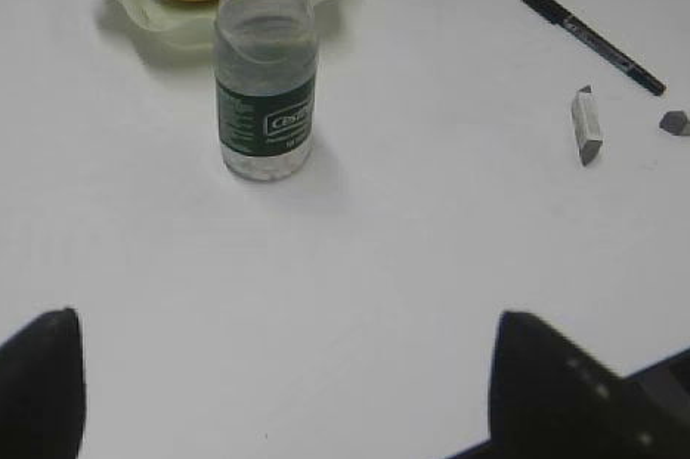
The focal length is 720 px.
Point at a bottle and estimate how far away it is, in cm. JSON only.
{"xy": [265, 62], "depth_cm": 37.8}
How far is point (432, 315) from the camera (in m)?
0.390
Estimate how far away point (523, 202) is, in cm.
44.3
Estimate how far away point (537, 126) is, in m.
0.488
